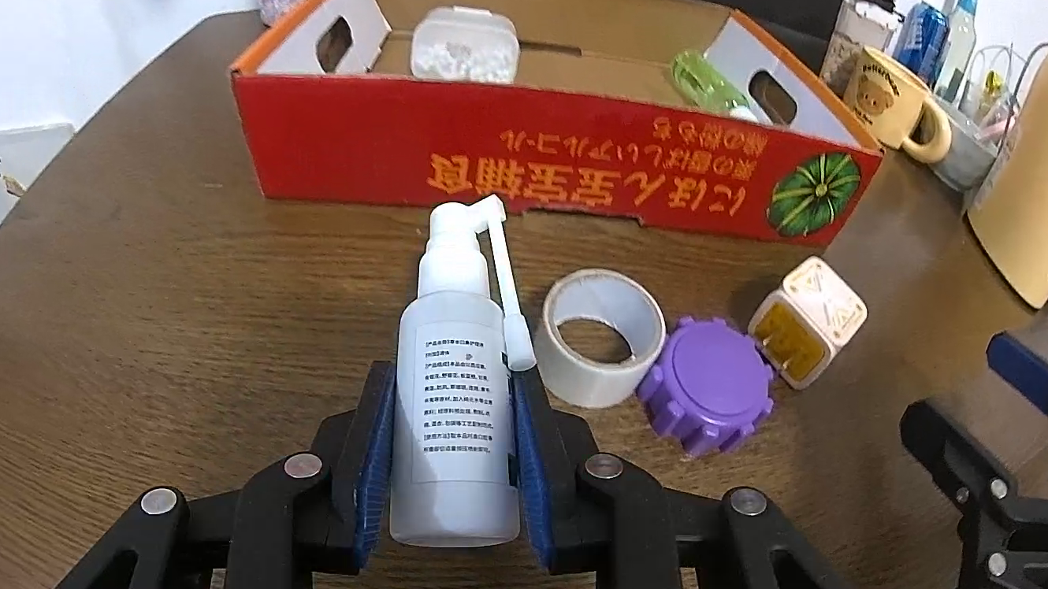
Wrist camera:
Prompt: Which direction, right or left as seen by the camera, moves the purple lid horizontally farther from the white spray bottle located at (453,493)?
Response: Right.

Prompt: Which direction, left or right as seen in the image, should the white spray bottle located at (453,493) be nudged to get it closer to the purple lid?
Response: Right.

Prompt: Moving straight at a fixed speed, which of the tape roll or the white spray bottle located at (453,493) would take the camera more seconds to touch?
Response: The tape roll.

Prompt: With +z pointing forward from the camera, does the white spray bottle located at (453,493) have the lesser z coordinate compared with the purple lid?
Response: Yes.

